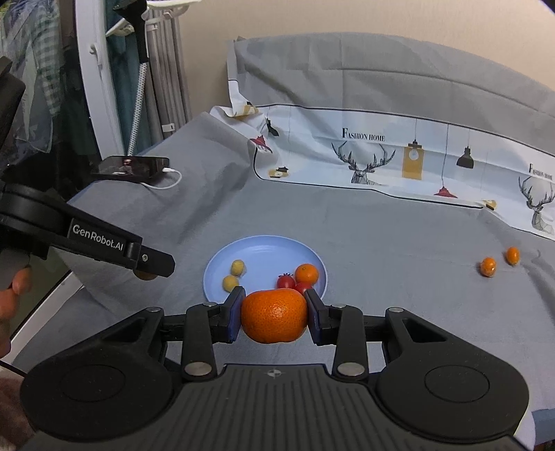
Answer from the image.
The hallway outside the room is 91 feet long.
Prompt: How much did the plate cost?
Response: I can't tell the plate's price from a photo.

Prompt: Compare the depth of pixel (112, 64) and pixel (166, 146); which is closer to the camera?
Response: pixel (166, 146)

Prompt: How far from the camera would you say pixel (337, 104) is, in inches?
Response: 25.8 inches

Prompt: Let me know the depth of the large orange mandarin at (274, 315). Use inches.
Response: 4.3 inches

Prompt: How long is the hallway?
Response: 91 feet

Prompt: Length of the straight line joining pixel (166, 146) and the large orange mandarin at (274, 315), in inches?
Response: 19.5 inches

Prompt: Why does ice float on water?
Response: Ice floats because it is less dense than liquid water.

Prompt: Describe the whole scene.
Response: A grey covered surface holds a light plate with several small round items, and more orange ones lie off to the right. A black gripper fills the foreground, and a hand holds a black device at the left. Behind are a strip with deer-head designs, a pale wall and a curtain.

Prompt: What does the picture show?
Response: A black gripper is in front of a grey covered surface with a plate of small round fruit-like items on it.

